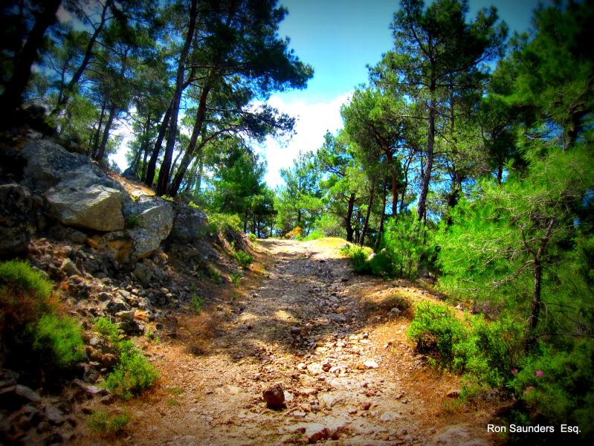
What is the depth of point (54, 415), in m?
3.19
